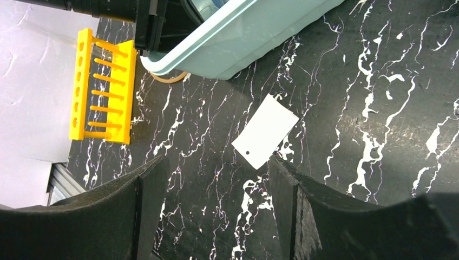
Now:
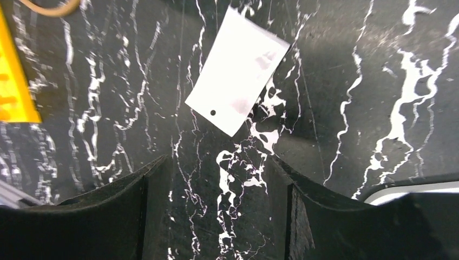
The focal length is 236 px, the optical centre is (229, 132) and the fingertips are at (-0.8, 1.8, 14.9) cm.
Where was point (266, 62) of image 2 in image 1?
[284, 126]
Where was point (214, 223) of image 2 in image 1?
[231, 237]
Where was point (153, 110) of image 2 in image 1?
[209, 146]
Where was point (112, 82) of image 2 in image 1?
[187, 125]
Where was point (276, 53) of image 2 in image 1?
[291, 122]
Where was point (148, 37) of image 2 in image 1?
[218, 102]
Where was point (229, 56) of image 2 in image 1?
[264, 119]
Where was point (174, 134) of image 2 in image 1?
[219, 164]
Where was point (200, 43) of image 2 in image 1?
[248, 110]
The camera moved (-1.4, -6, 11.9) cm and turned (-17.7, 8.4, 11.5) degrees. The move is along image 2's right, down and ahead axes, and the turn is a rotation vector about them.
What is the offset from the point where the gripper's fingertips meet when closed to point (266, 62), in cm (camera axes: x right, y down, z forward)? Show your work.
Same point in image 1: (284, 126)
Lens distortion: small
With the camera's turn undone = (284, 126) rotated by (17.7, -8.4, -11.5) degrees = (241, 43)
Disparity in x = 241 - 266 = -25 px
Pixels from centre = 241 - 229 = 12 px
Depth = (focal length × move right - pixels from centre × move ahead) / disparity = (236 × (-1.4) - 12 × 11.9) / (-25) = (-330.4 - 142.8) / (-25) = -473.2 / (-25) = 18.9 cm
Right of the camera = (x - centre x) × depth / focal length = (266 - 229) × 18.9 / 236 = 3.0 cm
Down from the camera = (y - centre y) × depth / focal length = (62 - 132) × 18.9 / 236 = -5.6 cm
Offset = (right, down, depth) - fingertips = (3.0, -5.6, 18.9) - (-0.8, 1.8, 14.9) = (3.8, -7.4, 4.0) cm
Between the fingers? no
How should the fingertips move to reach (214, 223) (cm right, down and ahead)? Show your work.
Same point in image 1: (231, 237)
Lens distortion: small
With the camera's turn undone = (231, 237) rotated by (17.7, -8.4, -11.5) degrees = (210, 160)
Disparity in y = 160 - 223 = -63 px
Pixels from centre = 160 - 132 = 28 px
Depth = (focal length × move down - pixels from centre × move ahead) / disparity = (236 × (-6) - 28 × 11.9) / (-63) = (-1416 - 333.2) / (-63) = -1749.2 / (-63) = 27.8 cm
Right of the camera ≈ -1.8 cm
Down from the camera ≈ 10.9 cm
Offset = (right, down, depth) - fingertips = (-1.8, 10.9, 27.8) - (-0.8, 1.8, 14.9) = (-1.0, 9.1, 12.9) cm
Between the fingers? no
